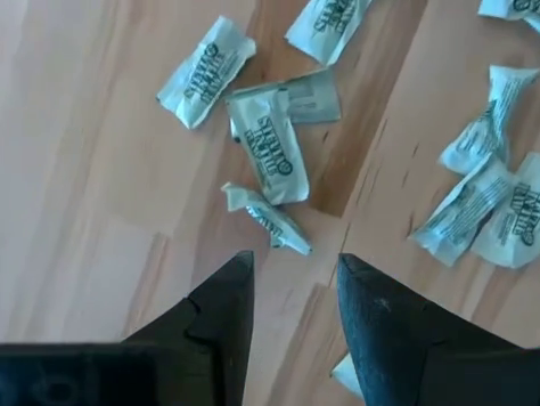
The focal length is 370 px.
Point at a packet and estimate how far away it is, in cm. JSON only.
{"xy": [210, 68], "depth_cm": 20.5}
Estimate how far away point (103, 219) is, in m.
0.226
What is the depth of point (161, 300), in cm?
22.5
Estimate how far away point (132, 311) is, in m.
0.228
